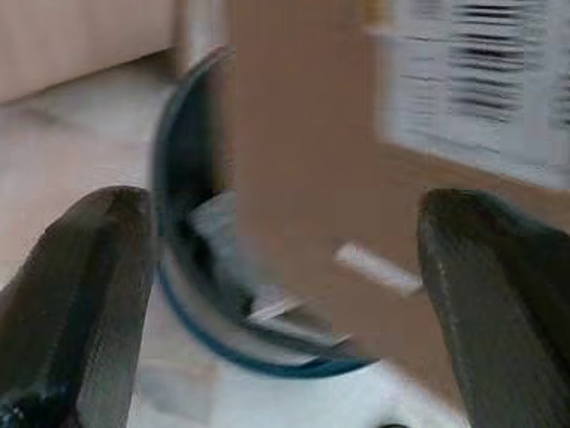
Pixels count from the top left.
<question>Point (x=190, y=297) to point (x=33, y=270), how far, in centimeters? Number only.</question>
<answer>42.9</answer>
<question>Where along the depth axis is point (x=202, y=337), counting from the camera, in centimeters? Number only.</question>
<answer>51.8</answer>
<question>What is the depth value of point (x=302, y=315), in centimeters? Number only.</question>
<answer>47.3</answer>
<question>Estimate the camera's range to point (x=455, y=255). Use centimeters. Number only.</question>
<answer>8.9</answer>
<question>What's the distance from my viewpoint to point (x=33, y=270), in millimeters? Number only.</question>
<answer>69</answer>
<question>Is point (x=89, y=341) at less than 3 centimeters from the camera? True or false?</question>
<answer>False</answer>
